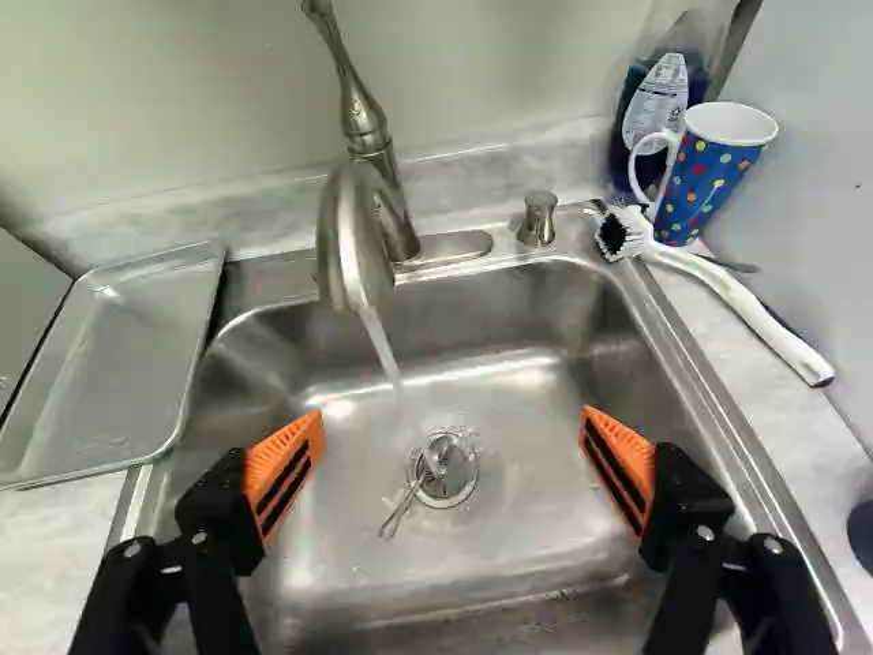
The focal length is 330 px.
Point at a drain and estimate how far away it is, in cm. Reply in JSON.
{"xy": [446, 490], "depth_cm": 50.3}
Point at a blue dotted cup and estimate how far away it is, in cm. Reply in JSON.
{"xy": [723, 142], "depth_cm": 31.0}
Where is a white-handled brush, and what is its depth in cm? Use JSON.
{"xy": [625, 235], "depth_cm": 38.9}
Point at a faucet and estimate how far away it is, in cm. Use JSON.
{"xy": [359, 246], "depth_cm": 20.5}
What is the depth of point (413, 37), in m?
0.349
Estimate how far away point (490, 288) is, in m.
0.470
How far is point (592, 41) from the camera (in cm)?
37.4
